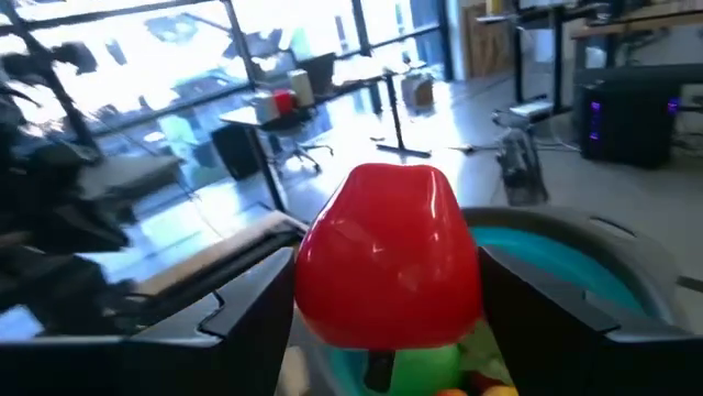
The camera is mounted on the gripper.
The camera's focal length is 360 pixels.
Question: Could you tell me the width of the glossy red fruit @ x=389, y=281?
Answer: 5.0 centimetres

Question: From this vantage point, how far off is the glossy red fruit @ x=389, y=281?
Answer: 9.4 centimetres

